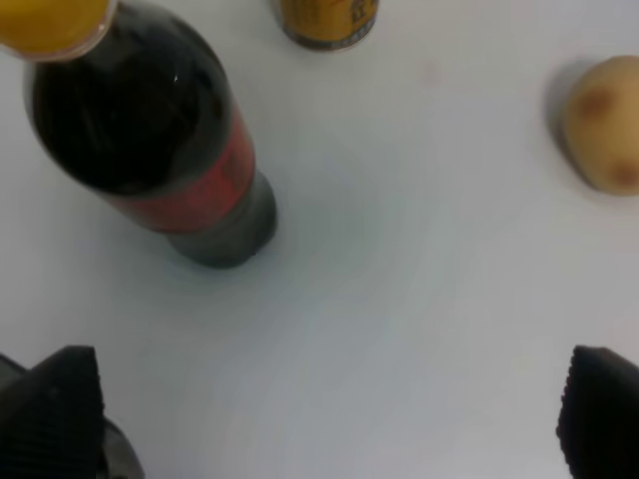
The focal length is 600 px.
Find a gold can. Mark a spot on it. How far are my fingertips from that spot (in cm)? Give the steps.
Where the fingertips would meet: at (340, 397), depth ≈ 12.0 cm
Gold can: at (329, 25), depth ≈ 33.9 cm
Ahead = object depth − fingertip depth = 33.9 − 12.0 = 21.9 cm
Right of the fingertips ≈ 0.2 cm
Down from the fingertips ≈ -15.3 cm
Distance = √(ahead² + right² + down²) = √(21.9² + 0.2² + (-15.3)²) = 26.7 cm
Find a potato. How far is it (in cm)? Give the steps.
Position in the image: (600, 120)
Opposite edges: (600, 64), (600, 189)
Apparent size = 189 − 64 = 125 px
Real size ≈ 6.8 cm
Depth = focal length × real size / apparent size = 600 × 6.8 / 125 = 32.6 cm
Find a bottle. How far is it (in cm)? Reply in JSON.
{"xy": [134, 112], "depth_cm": 16.4}
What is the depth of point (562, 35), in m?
0.376
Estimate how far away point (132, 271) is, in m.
0.345
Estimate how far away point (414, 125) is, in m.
0.364
